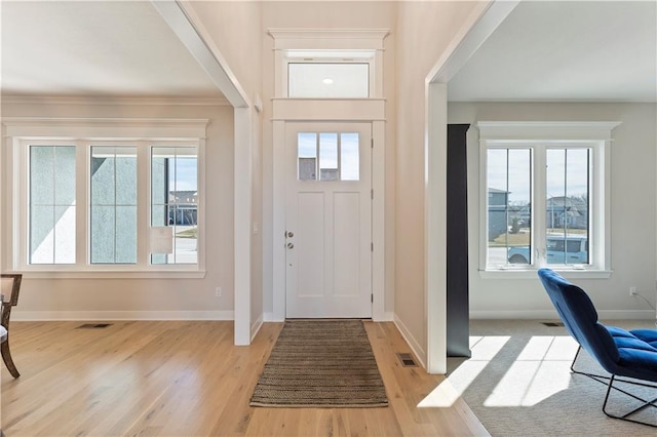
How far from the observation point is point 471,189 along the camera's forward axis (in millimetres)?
4293

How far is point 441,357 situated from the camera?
2693mm

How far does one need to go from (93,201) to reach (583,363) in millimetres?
5508

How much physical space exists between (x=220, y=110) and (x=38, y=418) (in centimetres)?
337

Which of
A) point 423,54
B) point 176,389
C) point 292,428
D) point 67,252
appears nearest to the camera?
point 292,428

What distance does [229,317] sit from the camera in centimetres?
419

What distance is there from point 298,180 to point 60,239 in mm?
3086

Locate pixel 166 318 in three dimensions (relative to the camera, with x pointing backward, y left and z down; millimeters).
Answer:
(-4168, 1977, 1224)

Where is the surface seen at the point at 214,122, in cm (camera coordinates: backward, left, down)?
(-423, 142, -119)

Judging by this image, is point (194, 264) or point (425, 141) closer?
point (425, 141)

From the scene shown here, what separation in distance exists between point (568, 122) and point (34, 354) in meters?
6.31

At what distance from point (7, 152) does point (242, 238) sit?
3326 mm

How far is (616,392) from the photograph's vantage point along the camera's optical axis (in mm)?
2469

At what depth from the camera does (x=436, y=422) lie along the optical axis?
2066 mm

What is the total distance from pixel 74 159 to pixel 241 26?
2842 mm

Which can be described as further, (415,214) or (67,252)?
(67,252)

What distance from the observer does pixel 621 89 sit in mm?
3914

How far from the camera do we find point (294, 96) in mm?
4105

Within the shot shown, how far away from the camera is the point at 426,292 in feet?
8.93

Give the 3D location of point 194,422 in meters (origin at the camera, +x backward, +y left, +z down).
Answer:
(-2.08, 0.82, 1.24)

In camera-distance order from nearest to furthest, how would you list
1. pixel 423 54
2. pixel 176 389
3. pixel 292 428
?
pixel 292 428 → pixel 176 389 → pixel 423 54

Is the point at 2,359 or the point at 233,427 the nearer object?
the point at 233,427

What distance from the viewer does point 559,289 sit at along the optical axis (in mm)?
2393
